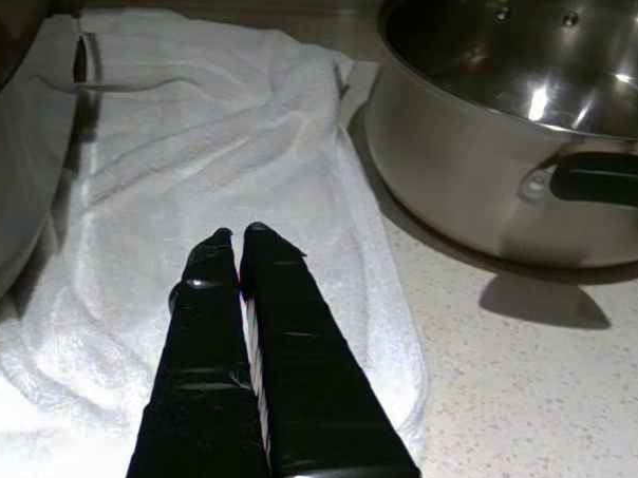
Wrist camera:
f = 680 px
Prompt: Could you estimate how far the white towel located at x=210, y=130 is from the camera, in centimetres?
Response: 53 cm

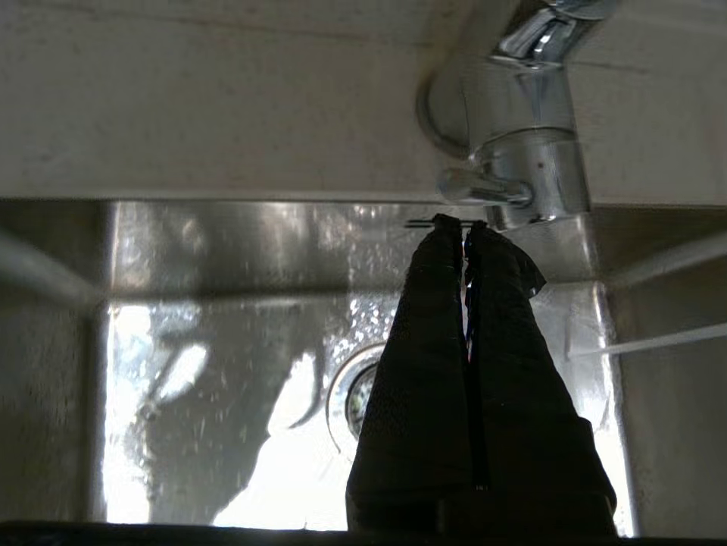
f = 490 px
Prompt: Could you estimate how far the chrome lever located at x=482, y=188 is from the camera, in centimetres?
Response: 20 cm

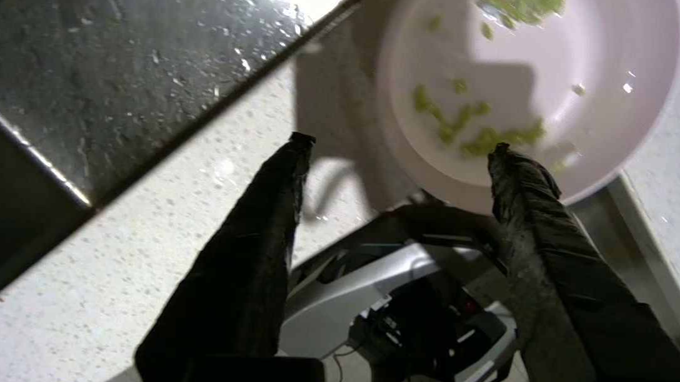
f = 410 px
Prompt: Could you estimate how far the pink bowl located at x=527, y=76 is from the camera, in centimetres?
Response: 21 cm

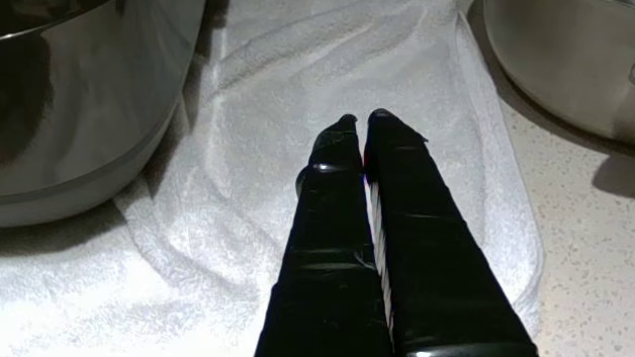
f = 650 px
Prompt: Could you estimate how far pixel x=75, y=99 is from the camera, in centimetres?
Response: 31 cm

